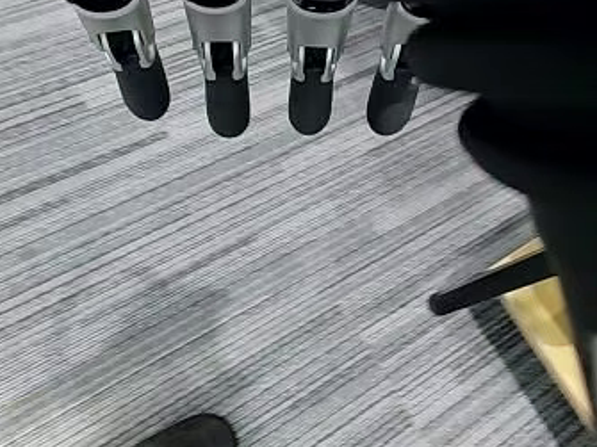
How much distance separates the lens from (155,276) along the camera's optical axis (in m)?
0.515

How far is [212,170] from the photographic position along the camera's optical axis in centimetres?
56.1

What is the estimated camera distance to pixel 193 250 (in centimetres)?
53.1

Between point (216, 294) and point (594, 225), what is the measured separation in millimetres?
471

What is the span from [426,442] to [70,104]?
0.475 meters

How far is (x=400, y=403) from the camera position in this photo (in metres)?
0.536

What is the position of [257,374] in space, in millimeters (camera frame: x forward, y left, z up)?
(512, 39, -141)

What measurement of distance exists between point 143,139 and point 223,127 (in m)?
0.378

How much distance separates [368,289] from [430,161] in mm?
165

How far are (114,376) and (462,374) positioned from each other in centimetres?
33.2

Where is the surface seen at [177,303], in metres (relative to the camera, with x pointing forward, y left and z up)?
(0.514, 0.114, -0.075)

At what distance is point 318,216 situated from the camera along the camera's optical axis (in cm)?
57.4

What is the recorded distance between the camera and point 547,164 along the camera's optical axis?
73 mm

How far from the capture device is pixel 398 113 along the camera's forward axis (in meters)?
0.165

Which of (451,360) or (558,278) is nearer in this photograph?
(558,278)

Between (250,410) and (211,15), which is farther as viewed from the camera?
(250,410)

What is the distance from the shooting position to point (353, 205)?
587 mm

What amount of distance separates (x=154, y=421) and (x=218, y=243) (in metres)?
0.173

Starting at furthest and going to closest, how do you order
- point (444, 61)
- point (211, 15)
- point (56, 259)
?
point (56, 259)
point (211, 15)
point (444, 61)

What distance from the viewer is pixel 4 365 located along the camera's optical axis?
46.1 cm

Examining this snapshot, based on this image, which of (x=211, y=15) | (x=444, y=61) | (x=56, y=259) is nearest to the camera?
(x=444, y=61)

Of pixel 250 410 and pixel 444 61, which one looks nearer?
pixel 444 61

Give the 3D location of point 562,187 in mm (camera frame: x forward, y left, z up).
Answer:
(72, -33, 4)
